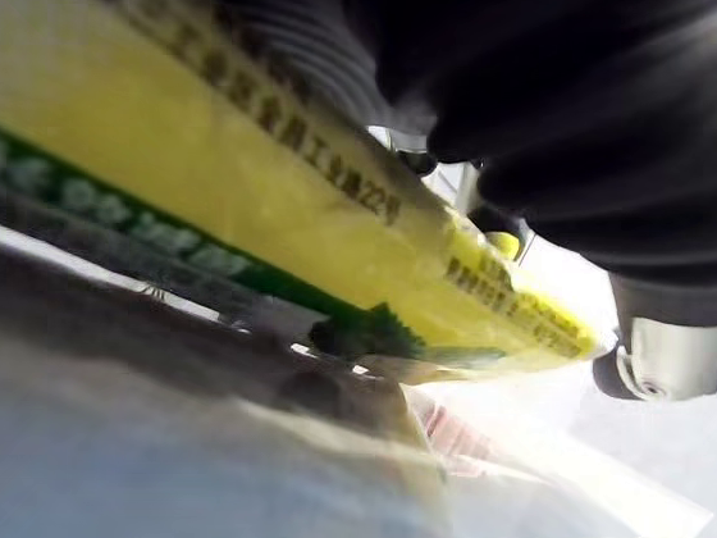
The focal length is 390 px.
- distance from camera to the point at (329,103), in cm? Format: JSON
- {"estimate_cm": 6.2}
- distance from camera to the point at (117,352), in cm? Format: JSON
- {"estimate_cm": 10.1}
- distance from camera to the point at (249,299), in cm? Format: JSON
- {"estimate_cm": 7.2}
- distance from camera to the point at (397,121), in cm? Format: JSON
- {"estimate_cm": 7.9}
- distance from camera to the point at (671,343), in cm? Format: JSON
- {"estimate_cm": 10.4}
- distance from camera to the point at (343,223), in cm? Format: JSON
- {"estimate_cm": 6.8}
